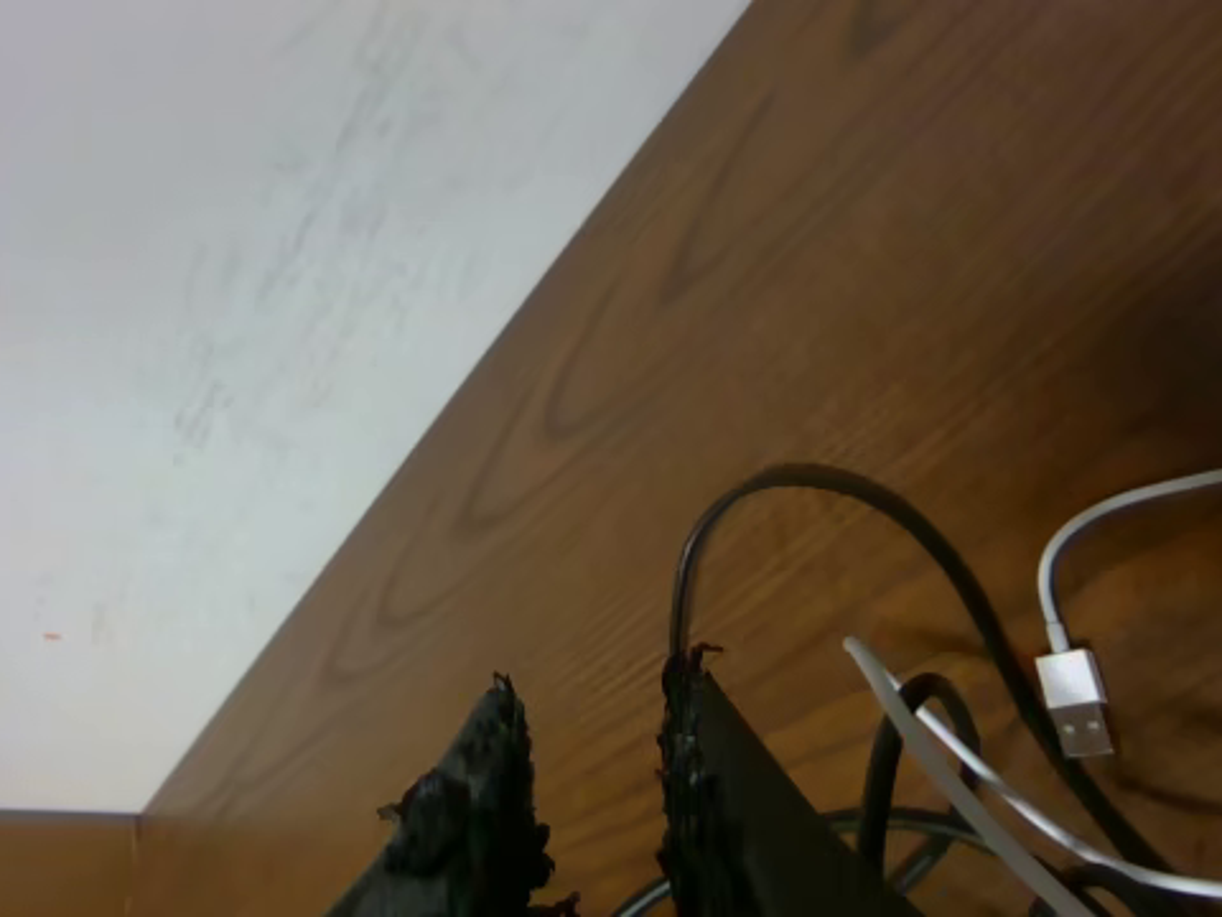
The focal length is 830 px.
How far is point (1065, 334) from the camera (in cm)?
24.4
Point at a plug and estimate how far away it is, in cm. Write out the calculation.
Location: (1070, 673)
Edges: (1063, 653), (1089, 755)
Size in pixels = √((1089 − 1063)² + (755 − 653)²) = 105 px
Real size ≈ 2.6 cm
Depth = focal length × real size / size in pixels = 830 × 2.6 / 105 = 20.6 cm
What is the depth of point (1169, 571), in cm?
20.6
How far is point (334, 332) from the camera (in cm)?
51.2
